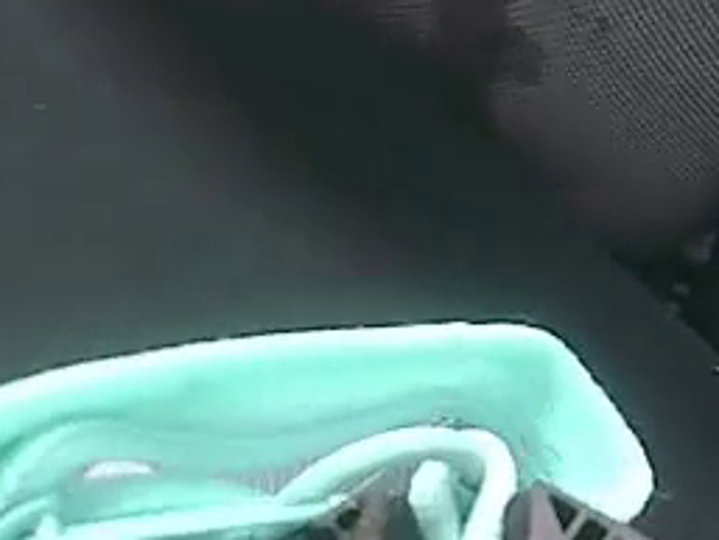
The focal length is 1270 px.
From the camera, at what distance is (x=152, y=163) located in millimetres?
470

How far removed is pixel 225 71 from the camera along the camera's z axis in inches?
20.46

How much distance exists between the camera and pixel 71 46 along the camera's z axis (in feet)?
1.651

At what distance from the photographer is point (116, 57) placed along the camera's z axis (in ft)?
1.660

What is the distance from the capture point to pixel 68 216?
43.9 cm

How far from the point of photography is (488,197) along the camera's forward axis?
51.3cm

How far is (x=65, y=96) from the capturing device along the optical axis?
0.482m

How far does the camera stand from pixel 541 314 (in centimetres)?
47.0
